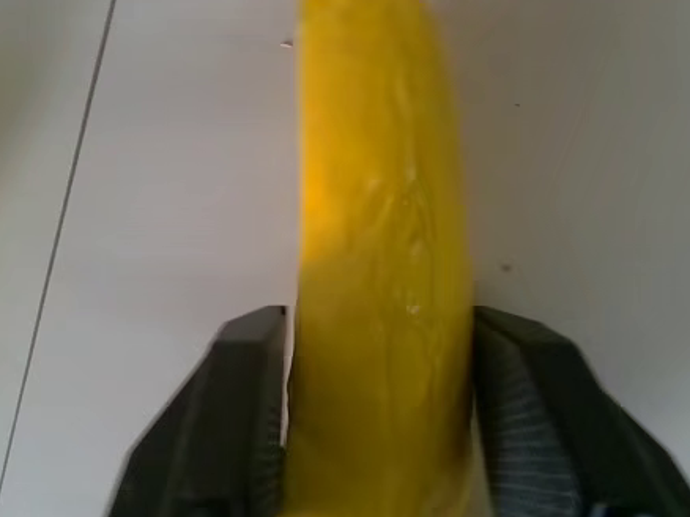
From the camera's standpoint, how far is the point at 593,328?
0.282 ft

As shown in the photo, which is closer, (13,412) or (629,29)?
(629,29)

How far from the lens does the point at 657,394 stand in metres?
0.085

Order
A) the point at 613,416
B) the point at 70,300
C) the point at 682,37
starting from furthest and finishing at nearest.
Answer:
the point at 70,300 > the point at 682,37 > the point at 613,416

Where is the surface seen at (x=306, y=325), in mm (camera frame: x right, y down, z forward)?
(-5, 9, 84)

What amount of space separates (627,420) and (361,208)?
4.2cm

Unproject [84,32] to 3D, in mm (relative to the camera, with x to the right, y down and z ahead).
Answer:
(-62, -54, 146)

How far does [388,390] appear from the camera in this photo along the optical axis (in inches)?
3.12

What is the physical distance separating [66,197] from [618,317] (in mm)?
122

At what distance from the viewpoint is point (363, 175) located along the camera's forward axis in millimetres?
84

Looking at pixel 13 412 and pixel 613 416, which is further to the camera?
pixel 13 412

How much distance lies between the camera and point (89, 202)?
143mm

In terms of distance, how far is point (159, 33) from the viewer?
136mm

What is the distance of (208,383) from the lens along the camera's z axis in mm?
71

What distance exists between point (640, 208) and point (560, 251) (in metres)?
0.014

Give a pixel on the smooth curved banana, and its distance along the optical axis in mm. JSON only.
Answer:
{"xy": [380, 297], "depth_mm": 81}

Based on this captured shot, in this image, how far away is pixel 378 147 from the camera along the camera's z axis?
8.5 cm

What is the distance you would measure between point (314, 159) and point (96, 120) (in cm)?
7.9
